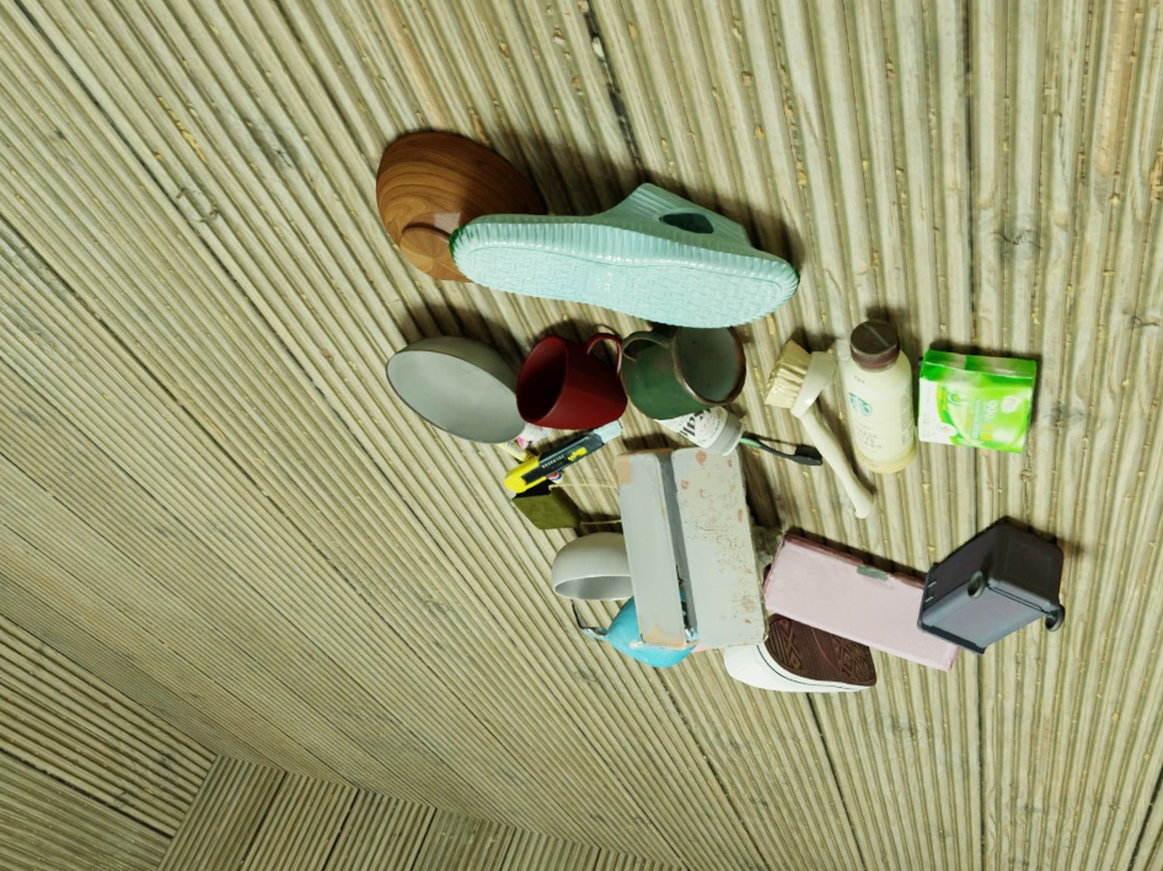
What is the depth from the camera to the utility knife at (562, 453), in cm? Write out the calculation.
Edge pixels: (504, 486), (621, 423)
Actual size across the view ≈ 14.5 cm
Size in pixels = √((621 − 504)² + (486 − 423)²) = 133 px
Focal length ≈ 1130 px
Distance = focal length × actual size / size in pixels = 1130 × 14.5 / 133 = 123.2 cm
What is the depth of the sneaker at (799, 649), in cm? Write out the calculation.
Edge pixels: (722, 651), (876, 682)
Actual size across the view ≈ 19.0 cm
Size in pixels = √((876 − 722)² + (682 − 651)²) = 157 px
Distance = focal length × actual size / size in pixels = 1130 × 19.0 / 157 = 136.8 cm
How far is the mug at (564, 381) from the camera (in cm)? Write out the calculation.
Edge pixels: (515, 396), (627, 397)
Actual size across the view ≈ 10.6 cm
Size in pixels = √((627 − 515)² + (397 − 396)²) = 112 px
Distance = focal length × actual size / size in pixels = 1130 × 10.6 / 112 = 106.9 cm
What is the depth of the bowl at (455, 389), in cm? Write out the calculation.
Edge pixels: (390, 357), (525, 425)
Actual size across the view ≈ 15.2 cm
Size in pixels = √((525 − 390)² + (425 − 357)²) = 151 px
Distance = focal length × actual size / size in pixels = 1130 × 15.2 / 151 = 113.7 cm
